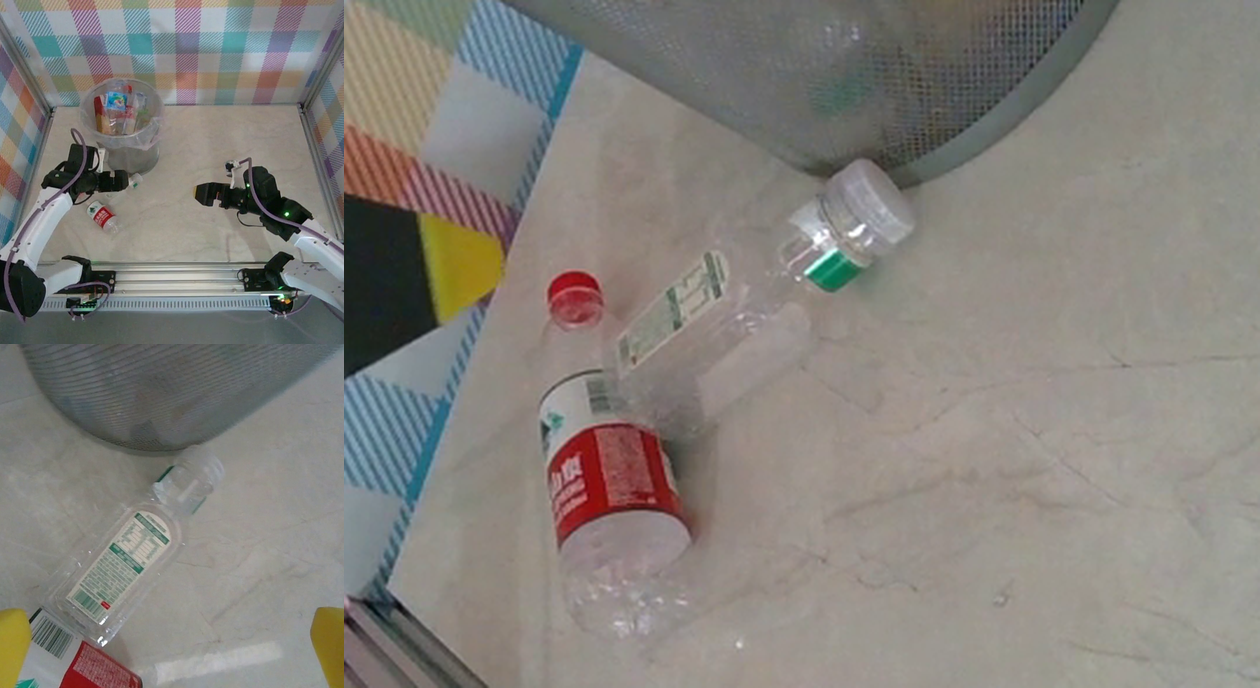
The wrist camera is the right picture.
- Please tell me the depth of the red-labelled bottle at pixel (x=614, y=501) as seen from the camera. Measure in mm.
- 416mm.
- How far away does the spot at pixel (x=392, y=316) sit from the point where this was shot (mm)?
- 277mm.
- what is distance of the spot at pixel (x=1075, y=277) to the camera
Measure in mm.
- 356mm.
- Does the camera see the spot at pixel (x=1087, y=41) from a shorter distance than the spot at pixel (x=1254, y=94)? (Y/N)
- N.
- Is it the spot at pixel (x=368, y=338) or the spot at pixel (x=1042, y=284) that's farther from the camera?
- The spot at pixel (x=1042, y=284).
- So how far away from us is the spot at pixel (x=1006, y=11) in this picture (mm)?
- 362mm.
